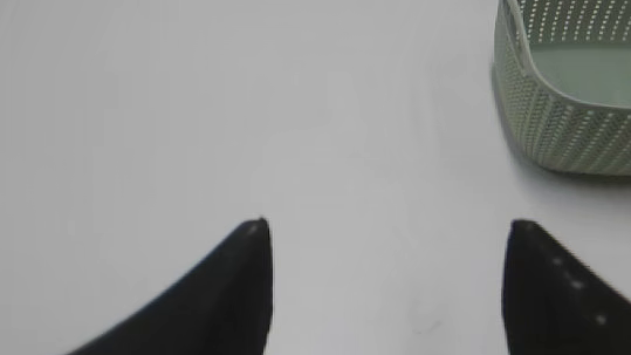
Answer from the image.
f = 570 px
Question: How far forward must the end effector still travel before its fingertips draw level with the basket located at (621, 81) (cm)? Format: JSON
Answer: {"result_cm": 34.3}

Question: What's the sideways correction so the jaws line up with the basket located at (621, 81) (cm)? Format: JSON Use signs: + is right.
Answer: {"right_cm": 19.1}

